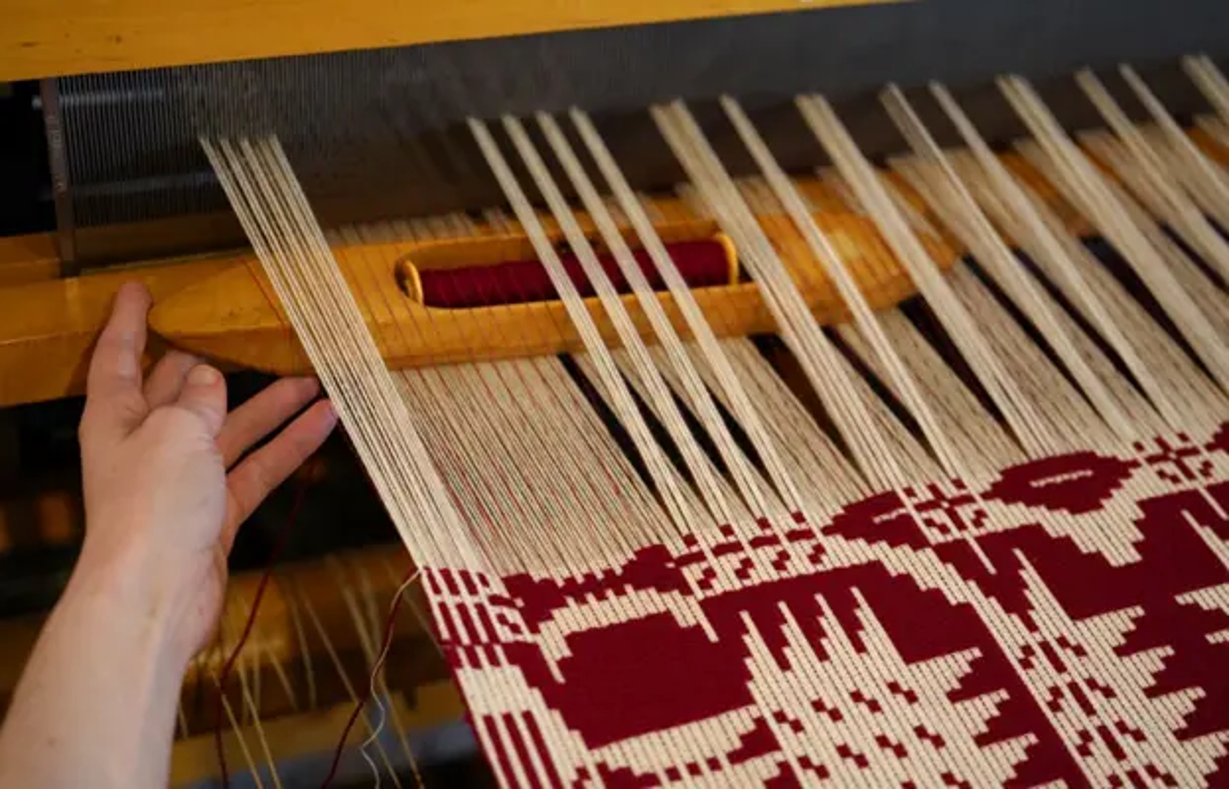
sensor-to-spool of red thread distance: 91.4 cm
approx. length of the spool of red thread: 13.0 cm
